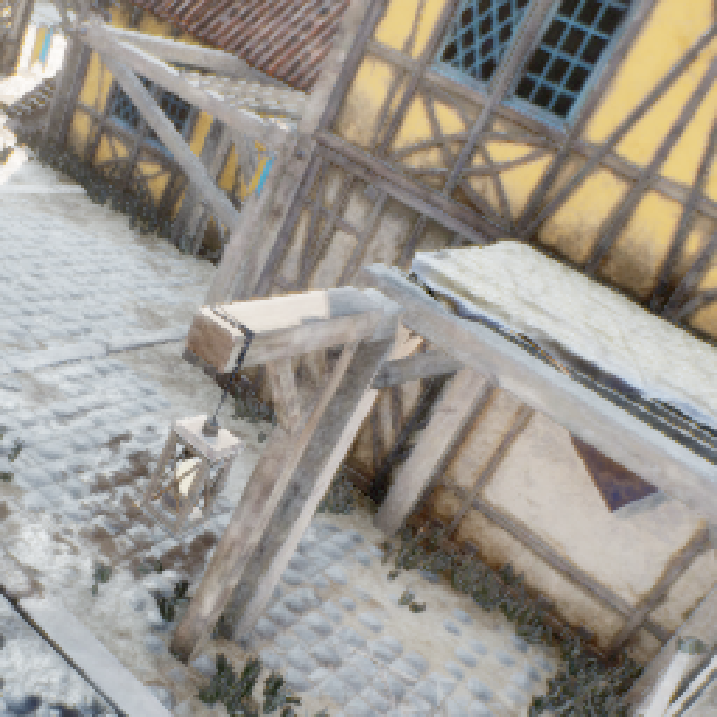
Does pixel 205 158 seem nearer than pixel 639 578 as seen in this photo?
No

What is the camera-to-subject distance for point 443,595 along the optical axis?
28.3ft

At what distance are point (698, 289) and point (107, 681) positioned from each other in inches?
222

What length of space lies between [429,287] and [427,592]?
3847mm

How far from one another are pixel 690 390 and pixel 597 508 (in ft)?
8.95

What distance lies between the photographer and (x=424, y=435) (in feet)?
28.8

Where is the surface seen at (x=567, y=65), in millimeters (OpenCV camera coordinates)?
(1691, -2463, 8197)

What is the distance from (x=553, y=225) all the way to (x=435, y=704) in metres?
4.25

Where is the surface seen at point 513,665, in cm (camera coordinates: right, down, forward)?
(133, 275, 817)

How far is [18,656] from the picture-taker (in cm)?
558

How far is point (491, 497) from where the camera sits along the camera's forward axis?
29.6 ft

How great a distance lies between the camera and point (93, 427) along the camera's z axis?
8402 mm

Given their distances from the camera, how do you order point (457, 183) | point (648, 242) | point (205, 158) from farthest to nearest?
point (205, 158)
point (457, 183)
point (648, 242)

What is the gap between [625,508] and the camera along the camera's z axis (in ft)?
27.8

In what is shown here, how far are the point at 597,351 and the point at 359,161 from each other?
3944mm

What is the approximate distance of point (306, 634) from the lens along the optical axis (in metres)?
7.19

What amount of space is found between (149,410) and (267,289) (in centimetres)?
189

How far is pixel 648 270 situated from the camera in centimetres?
811

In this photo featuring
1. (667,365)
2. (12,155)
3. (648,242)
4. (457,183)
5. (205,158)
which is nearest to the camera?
(667,365)

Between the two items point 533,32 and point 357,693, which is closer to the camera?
point 357,693

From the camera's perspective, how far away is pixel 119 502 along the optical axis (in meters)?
7.55

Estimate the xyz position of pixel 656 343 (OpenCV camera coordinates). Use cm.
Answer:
(209, -9, 696)

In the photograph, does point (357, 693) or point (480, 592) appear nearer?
point (357, 693)
